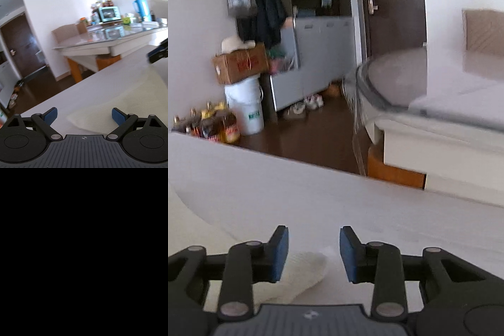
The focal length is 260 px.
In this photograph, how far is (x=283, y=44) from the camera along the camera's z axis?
2233 millimetres

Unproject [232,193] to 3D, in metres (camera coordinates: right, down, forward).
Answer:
(-0.125, 0.031, 0.303)

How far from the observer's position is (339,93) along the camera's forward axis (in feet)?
9.209

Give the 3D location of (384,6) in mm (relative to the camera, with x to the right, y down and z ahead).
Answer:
(650, -2033, 2848)

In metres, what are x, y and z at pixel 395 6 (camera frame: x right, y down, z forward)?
(0.784, -1.989, 2.782)

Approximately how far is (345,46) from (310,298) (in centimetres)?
321.5

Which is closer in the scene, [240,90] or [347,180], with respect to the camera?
[347,180]

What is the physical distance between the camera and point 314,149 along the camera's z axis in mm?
1855

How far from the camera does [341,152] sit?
1.808 m

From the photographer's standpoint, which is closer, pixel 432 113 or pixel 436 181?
pixel 432 113

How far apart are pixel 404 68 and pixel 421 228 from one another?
11.68 inches

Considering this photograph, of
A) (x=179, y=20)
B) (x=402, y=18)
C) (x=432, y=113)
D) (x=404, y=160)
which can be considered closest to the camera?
(x=432, y=113)

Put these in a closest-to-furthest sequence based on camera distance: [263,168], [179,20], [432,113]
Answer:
[432,113] → [263,168] → [179,20]

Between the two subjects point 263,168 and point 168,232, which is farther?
point 263,168

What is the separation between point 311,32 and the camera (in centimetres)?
237.0

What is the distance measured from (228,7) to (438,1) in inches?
65.79

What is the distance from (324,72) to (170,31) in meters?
1.641

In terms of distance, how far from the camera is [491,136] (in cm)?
19.8

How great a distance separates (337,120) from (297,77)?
1.886 feet

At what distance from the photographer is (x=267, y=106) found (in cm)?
222.2

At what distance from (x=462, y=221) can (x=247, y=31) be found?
239.7cm

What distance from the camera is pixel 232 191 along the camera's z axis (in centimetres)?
30.7

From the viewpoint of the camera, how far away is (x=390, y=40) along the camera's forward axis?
3037mm
